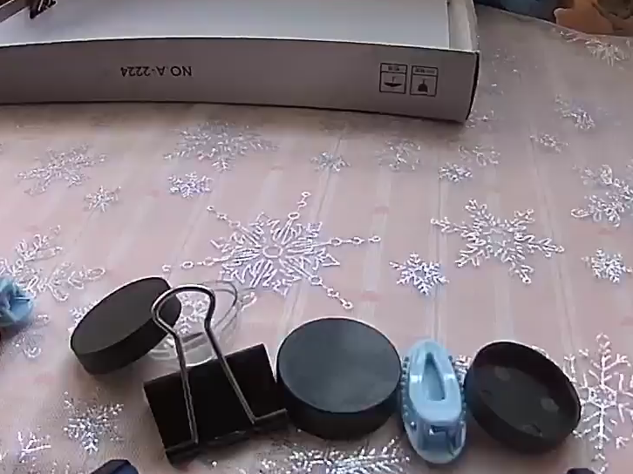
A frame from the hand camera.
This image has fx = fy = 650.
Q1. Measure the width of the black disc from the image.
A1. 3.2cm

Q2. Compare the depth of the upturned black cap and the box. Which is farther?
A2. the box

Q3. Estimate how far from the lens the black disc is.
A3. 16.5cm

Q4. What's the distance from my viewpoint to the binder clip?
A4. 16.0cm

